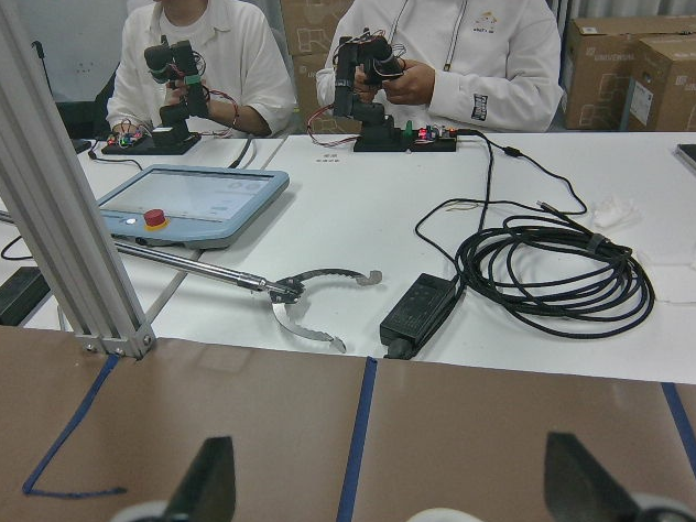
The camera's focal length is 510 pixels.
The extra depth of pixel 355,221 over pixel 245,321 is 158 mm.
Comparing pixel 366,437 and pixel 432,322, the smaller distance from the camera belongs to pixel 366,437.
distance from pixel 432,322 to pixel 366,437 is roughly 197 mm
